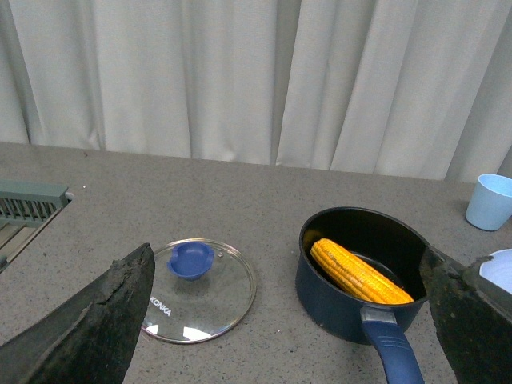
<question>Advance the TCP 30cm along its approach direction: would it remain short of the corn at (356,278)?</question>
<answer>no</answer>
<question>Lateral shift needed to align the end effector with the corn at (356,278), in centimeters?</question>
<answer>11.0cm right</answer>
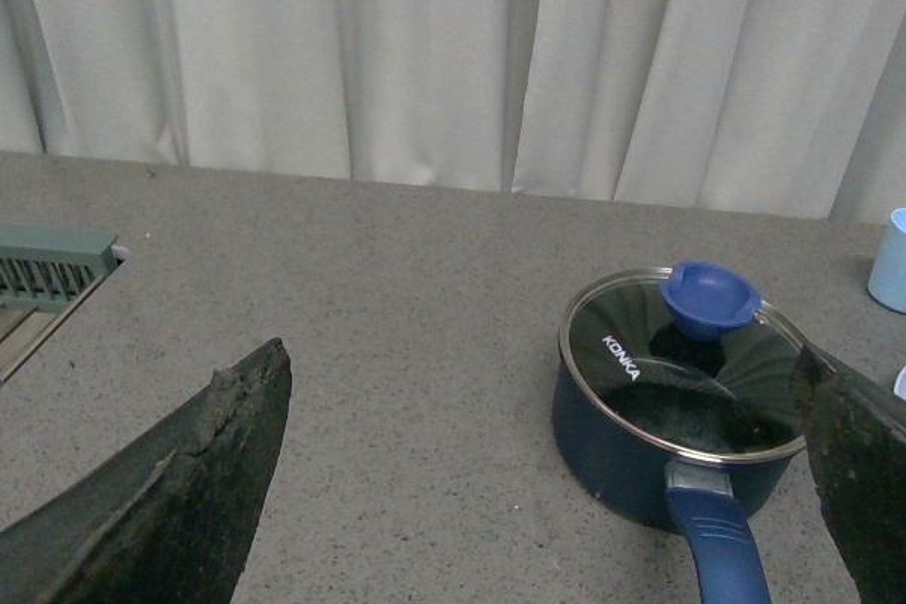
<question>Advance the TCP 32cm along its approach direction: would it remain short of the pot at (677,427)?</question>
<answer>no</answer>
<question>Lateral shift needed to align the end effector with the pot at (677,427), in centimeters?</question>
<answer>10.0cm right</answer>
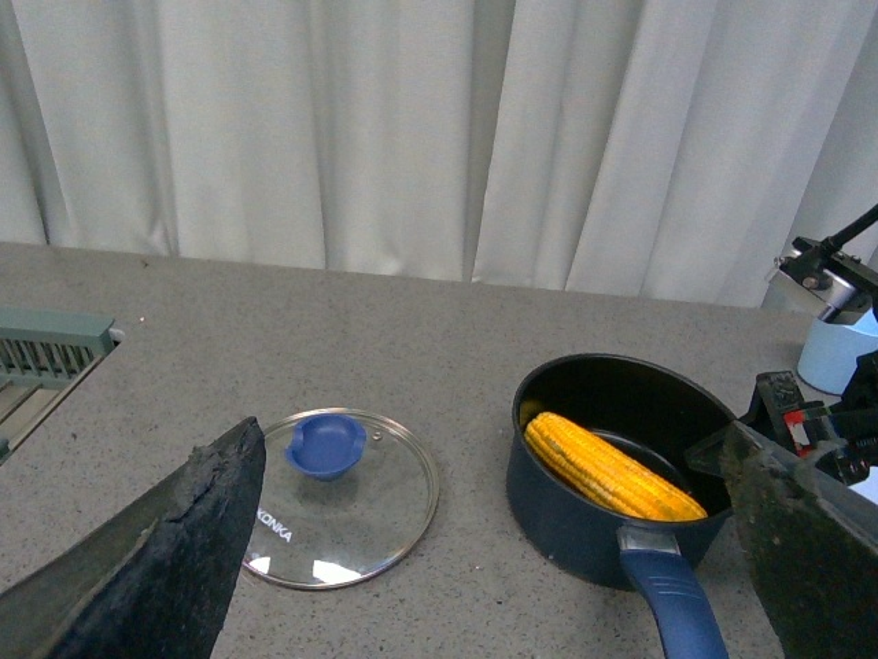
<question>Advance the TCP 10cm along its approach direction: would it remain short of the lid at (346,508)?</question>
<answer>yes</answer>
<question>Lateral shift needed to align the end effector with the pot at (648,411), in centimeters?</question>
<answer>16.8cm right</answer>
